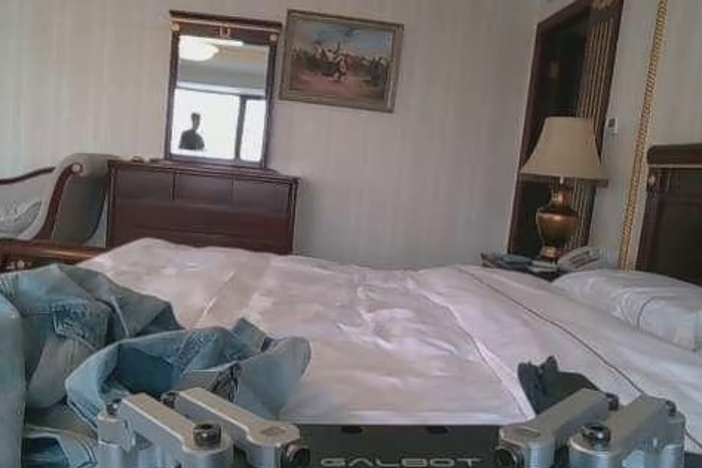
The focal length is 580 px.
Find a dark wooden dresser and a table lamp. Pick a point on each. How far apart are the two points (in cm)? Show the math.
Dark wooden dresser: at (192, 205), depth ≈ 361.6 cm
Table lamp: at (564, 155), depth ≈ 280.7 cm
Difference in the image plane ≈ 203.4 cm
Depth difference = 361.6 - 280.7 = 80.9 cm
Total distance = sqrt(difference in the image plane^2 + depth difference^2) = sqrt(203.4^2 + 80.9^2) = 218.9 cm
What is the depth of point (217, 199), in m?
3.630
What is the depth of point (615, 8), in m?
2.996
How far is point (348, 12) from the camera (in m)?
4.003
